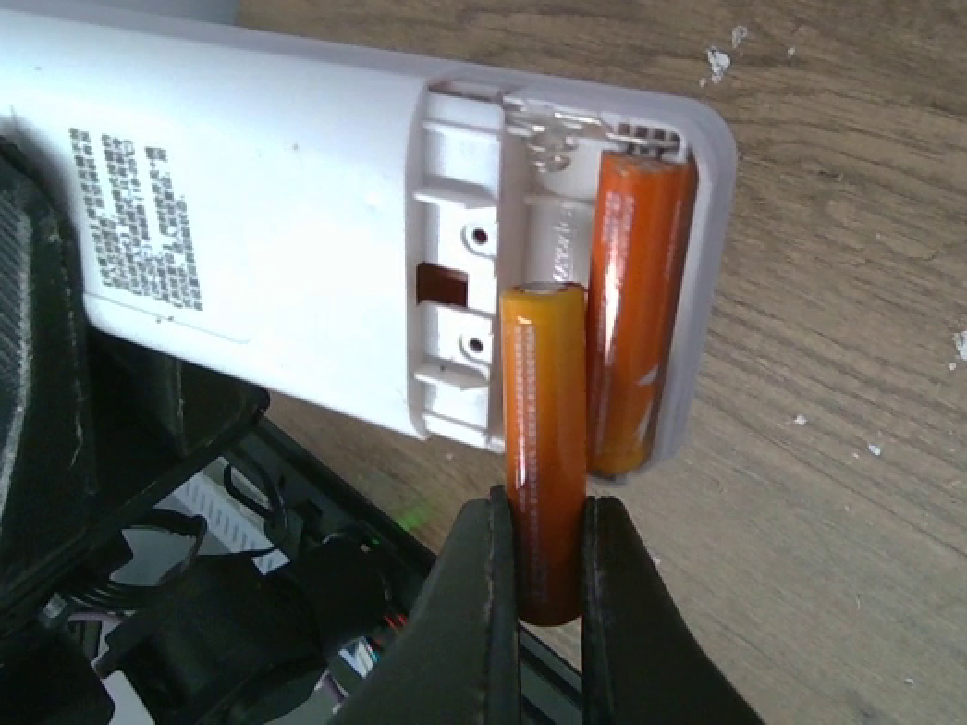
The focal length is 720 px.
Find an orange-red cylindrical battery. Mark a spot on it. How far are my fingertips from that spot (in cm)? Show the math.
Where the fingertips would meet: at (581, 541), depth ≈ 9.5 cm
Orange-red cylindrical battery: at (542, 317), depth ≈ 8.2 cm
Forward = object depth - fingertip depth = 8.2 - 9.5 = -1.3 cm
Right of the fingertips ≈ -0.5 cm
Down from the fingertips ≈ -3.0 cm
Total distance = √(forward² + right² + down²) = √((-1.3)² + (-0.5)² + (-3.0)²) = 3.3 cm
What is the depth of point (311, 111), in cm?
8.9
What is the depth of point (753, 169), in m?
0.32
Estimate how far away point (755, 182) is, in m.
0.32
